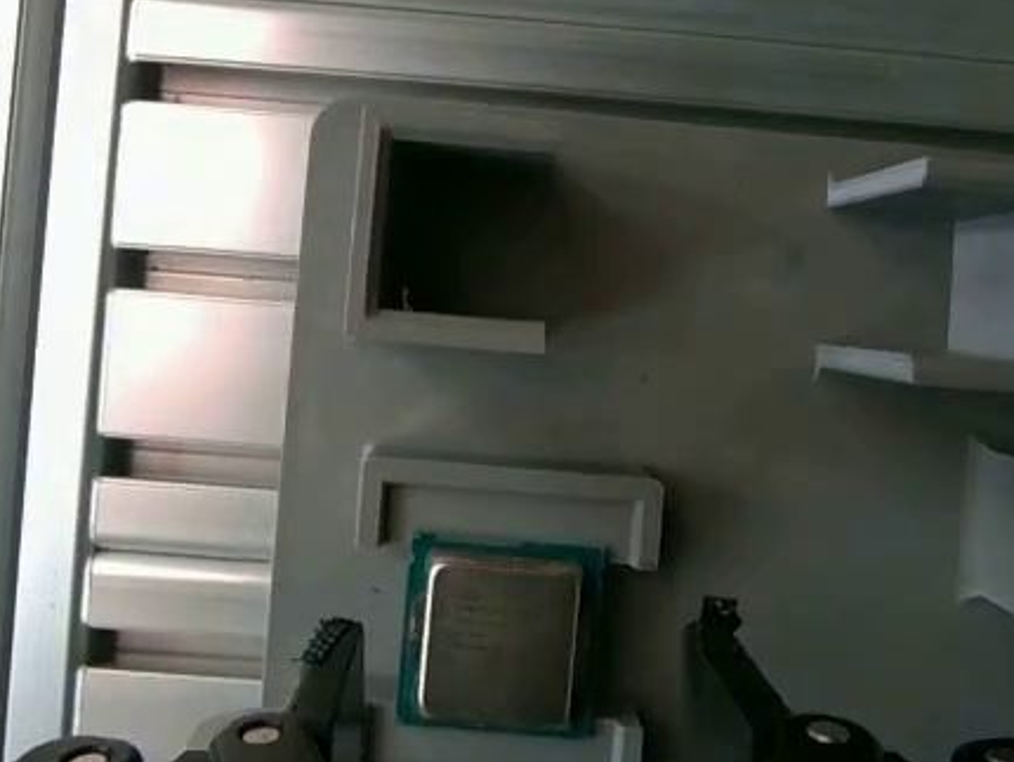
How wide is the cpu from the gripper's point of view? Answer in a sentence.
From the image, the width of the cpu is estimated at 36 millimeters.
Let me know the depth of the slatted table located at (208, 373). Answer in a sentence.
The range from the camera to the slatted table is 196 millimeters.
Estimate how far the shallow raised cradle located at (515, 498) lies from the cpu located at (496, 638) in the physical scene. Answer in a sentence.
A string stretched from the cpu to the shallow raised cradle would measure 26 millimeters.
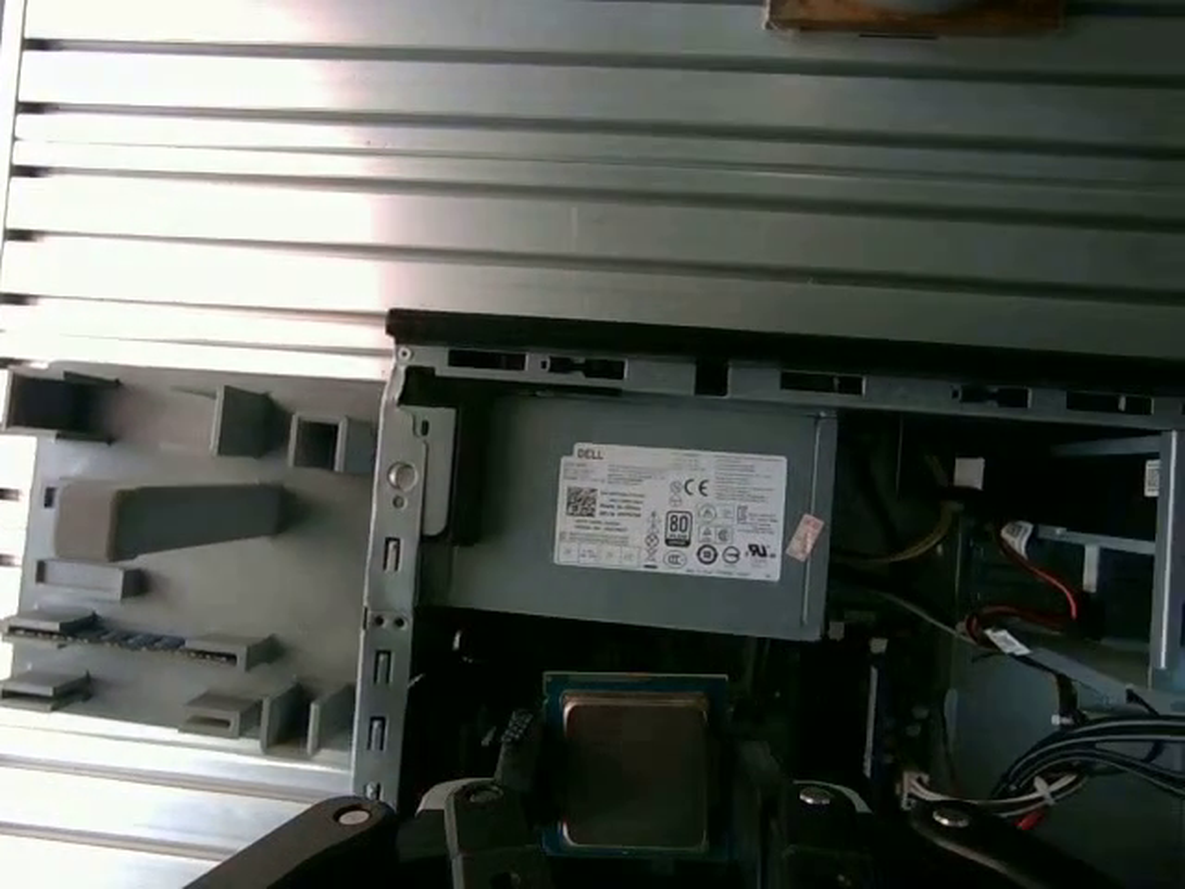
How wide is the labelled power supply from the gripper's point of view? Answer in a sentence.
From the image, the width of the labelled power supply is estimated at 80 millimeters.
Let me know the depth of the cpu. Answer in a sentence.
The range from the camera to the cpu is 149 millimeters.
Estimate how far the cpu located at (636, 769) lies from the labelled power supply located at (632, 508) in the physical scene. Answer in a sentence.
A string stretched from the labelled power supply to the cpu would measure 116 millimeters.
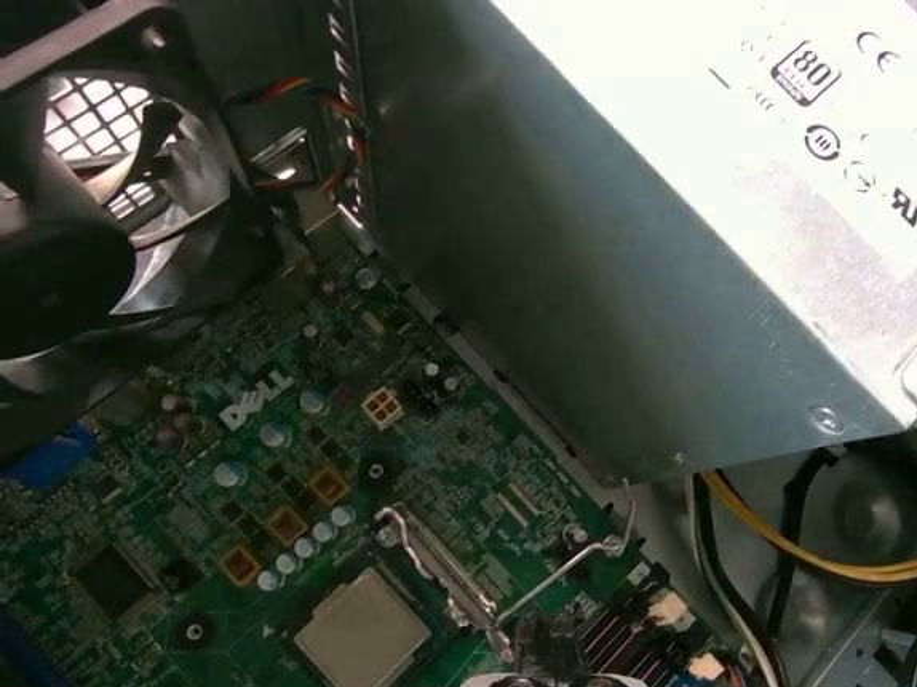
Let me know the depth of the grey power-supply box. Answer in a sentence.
The range from the camera to the grey power-supply box is 105 millimeters.
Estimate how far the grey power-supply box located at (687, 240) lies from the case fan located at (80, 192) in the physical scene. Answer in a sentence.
A string stretched from the case fan to the grey power-supply box would measure 116 millimeters.
